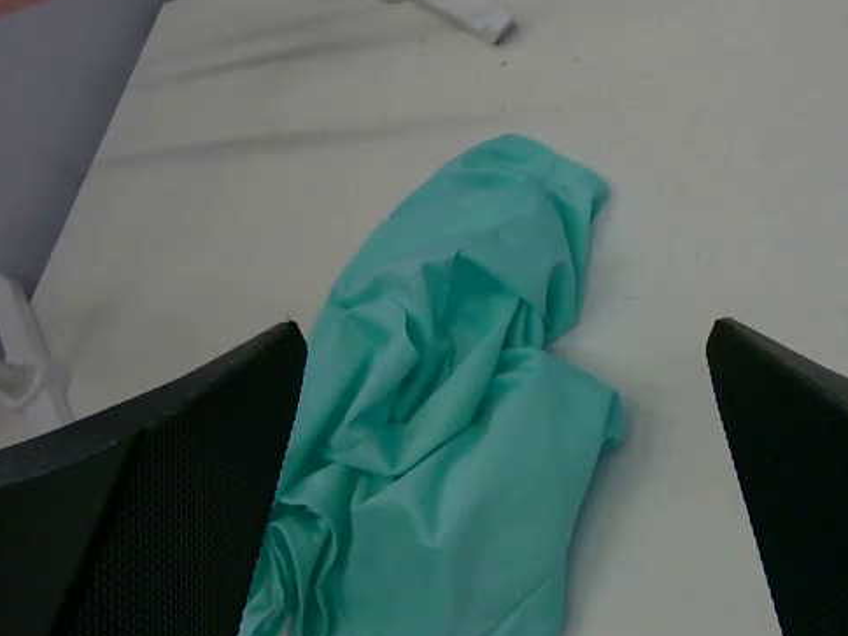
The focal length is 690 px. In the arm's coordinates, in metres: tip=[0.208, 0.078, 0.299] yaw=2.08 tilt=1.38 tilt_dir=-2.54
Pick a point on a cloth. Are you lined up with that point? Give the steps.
Cloth: at (447, 444)
Where the gripper would land, going straight down: (744, 487)
Gap right in the picture ~ -0.163 m
Gap up in the picture ~ 0.029 m
Picture right, in the arm's axes = (cos(yaw), sin(yaw)) = (cos(2.08), sin(2.08)) = (-0.487, 0.873)
Picture up, in the arm's axes = (-sin(yaw), cos(yaw)) = (-0.873, -0.487)
Move = gap right * picture right + gap up * picture up = -0.163 * (-0.487, 0.873) + 0.029 * (-0.873, -0.487) = (0.054, -0.156) m
Goal = tip + move = (0.208, 0.078) + (0.054, -0.156) = (0.262, -0.078) m
Distance to move = sqrt(0.054**2 + (-0.156)**2) = 0.165 m
Lined up (within 0.02 m)? 0.165 >= 0.02, so no
